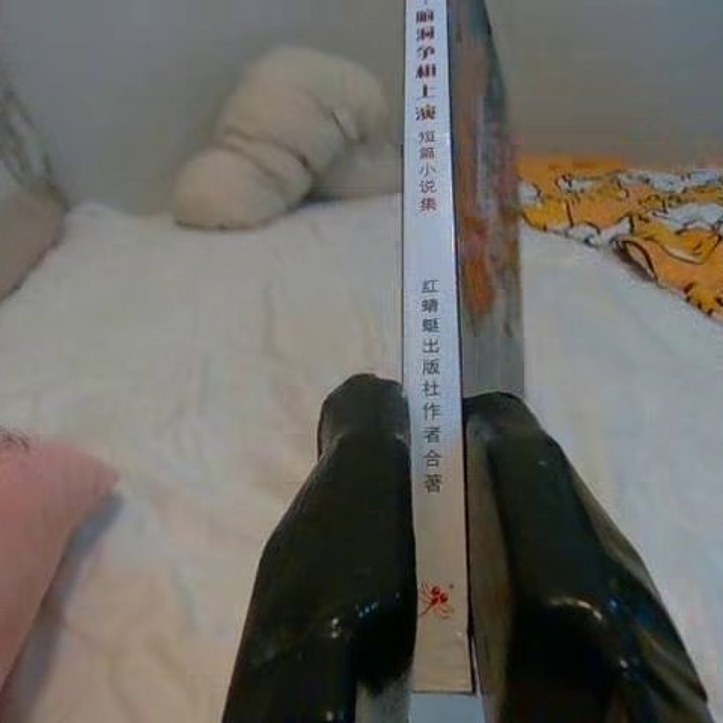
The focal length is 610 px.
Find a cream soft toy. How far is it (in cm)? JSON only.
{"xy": [300, 128], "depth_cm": 99.6}
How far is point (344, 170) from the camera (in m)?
1.100
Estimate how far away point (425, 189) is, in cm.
10.0
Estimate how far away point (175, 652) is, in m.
0.298
